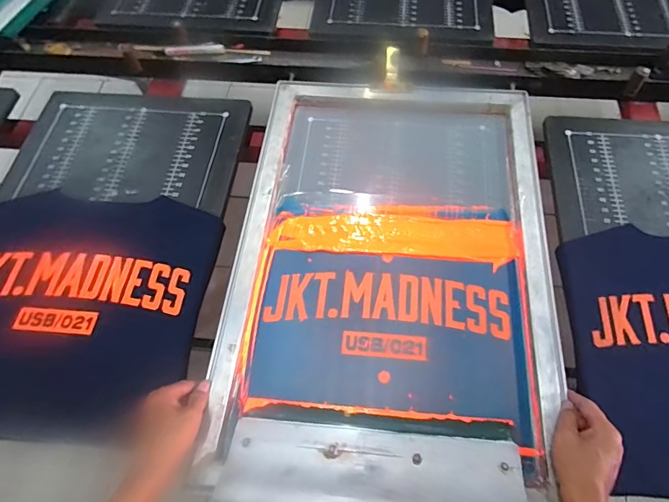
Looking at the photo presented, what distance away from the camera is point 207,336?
64.6 centimetres

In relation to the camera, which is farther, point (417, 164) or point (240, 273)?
point (417, 164)

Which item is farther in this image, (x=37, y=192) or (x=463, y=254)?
(x=37, y=192)

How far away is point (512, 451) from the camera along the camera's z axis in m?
0.500

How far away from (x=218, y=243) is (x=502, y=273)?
1.489ft

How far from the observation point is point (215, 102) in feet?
2.614

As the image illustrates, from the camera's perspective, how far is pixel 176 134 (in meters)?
0.770

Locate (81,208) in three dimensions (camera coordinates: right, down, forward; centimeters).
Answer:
(-41.8, -7.4, 72.9)

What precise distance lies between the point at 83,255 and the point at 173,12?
584 millimetres

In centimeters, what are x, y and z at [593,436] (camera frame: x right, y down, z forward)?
(29.4, 20.8, 46.0)

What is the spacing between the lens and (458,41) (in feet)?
2.621

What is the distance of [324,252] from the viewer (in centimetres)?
65.4

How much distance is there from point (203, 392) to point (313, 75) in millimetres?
588

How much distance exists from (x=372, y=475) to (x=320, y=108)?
59.5 centimetres

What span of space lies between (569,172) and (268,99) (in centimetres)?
55.9

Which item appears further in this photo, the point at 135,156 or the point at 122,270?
the point at 135,156

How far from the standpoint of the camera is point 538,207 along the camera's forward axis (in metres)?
0.621

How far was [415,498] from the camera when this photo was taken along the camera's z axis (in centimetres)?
47.2

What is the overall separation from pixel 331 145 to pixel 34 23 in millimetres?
698

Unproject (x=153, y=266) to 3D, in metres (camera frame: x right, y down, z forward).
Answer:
(-0.275, 0.021, 0.671)

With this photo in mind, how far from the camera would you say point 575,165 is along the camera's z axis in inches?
26.42
